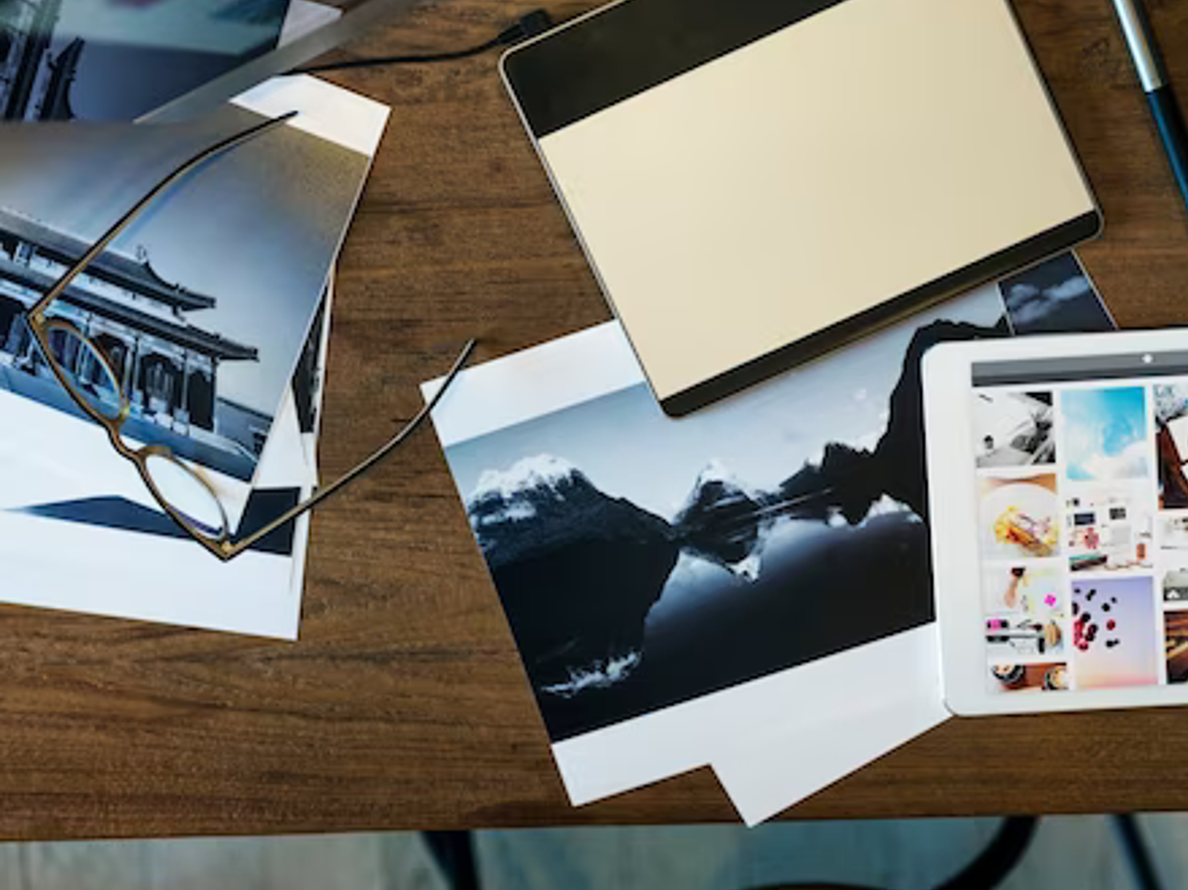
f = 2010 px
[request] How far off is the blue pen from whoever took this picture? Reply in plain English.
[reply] The z-distance from the camera to the blue pen is 86.6 cm.
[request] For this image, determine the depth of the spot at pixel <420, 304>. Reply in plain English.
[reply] From the viewpoint of this photo, the spot at pixel <420, 304> is 88.3 cm away.
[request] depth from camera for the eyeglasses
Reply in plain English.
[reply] The estimated depth of the eyeglasses from the camera is 88.6 cm.
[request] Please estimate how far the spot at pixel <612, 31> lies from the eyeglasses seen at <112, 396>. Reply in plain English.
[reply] The direct distance between the spot at pixel <612, 31> and the eyeglasses seen at <112, 396> works out to 27.5 cm.
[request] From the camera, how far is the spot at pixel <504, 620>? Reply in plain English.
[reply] The depth of the spot at pixel <504, 620> is 89.0 cm.
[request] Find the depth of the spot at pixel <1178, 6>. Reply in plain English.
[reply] Relative to the camera, the spot at pixel <1178, 6> sits at a depth of 87.1 cm.
